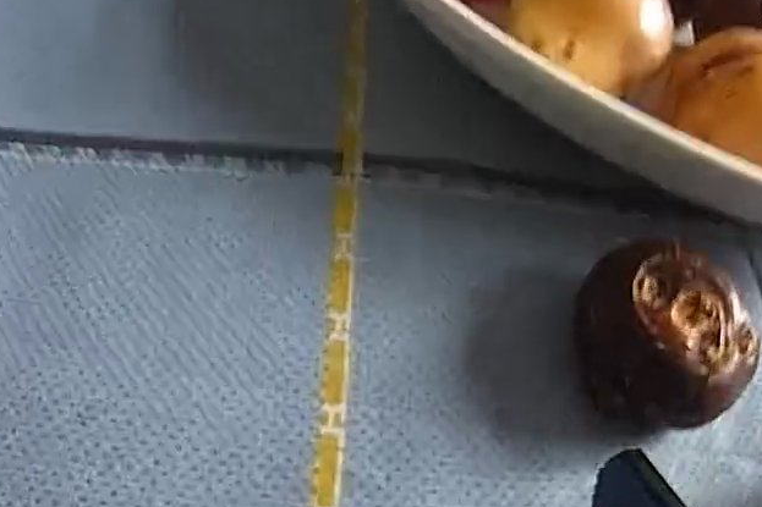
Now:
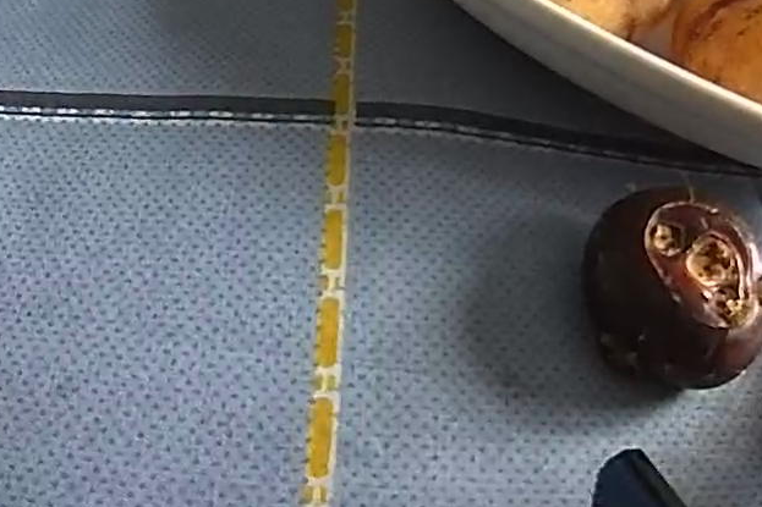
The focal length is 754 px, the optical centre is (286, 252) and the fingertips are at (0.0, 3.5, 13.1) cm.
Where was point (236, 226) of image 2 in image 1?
[249, 269]
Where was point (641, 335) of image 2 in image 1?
[627, 379]
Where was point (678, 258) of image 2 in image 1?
[664, 309]
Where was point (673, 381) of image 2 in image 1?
[657, 423]
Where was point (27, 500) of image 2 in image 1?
out of view
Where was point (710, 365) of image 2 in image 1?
[691, 409]
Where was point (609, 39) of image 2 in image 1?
[604, 101]
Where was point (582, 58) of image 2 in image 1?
[578, 117]
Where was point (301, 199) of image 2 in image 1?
[310, 245]
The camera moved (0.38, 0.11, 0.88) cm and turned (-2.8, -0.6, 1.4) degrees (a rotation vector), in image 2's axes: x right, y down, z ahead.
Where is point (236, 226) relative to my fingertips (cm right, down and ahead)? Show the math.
Same point in image 1: (249, 269)
Lens distortion: small
Corrected for the turn = (249, 269) rotated by (2.8, 0.6, -1.4) degrees = (257, 233)
Parallax in x = 257 - 236 = 21 px
Pixels from centre = 257 - 286 = -29 px
Depth = (focal length · move right - pixels from centre · move ahead) / parallax = (754 · 0.38 - (-29) · 0.88) / 21 = (286.52 - (-25.52)) / 21 = 312.04 / 21 = 14.9 cm
Right of the camera = (x - centre x) · depth / focal length = (236 - 286) · 14.9 / 754 = -1.0 cm
Down from the camera = (y - centre y) · depth / focal length = (226 - 252) · 14.9 / 754 = -0.5 cm
From the fingertips = (right, down, depth) - fingertips = (-1.0, -0.5, 14.9) - (0.0, 3.5, 13.1) = (-1.0, -4.0, 1.8) cm
Between the fingers? no
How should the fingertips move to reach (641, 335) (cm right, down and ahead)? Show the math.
Same point in image 1: (627, 379)
Lens distortion: too large to triangulate
Depth by eye ≈ 12.3 cm
Right of the camera ≈ 6.3 cm
Down from the camera ≈ 1.5 cm
From the fingertips = (right, down, depth) - fingertips = (6.3, 1.5, 12.3) - (0.0, 3.5, 13.1) = (6.3, -2.0, -0.8) cm
Between the fingers? no
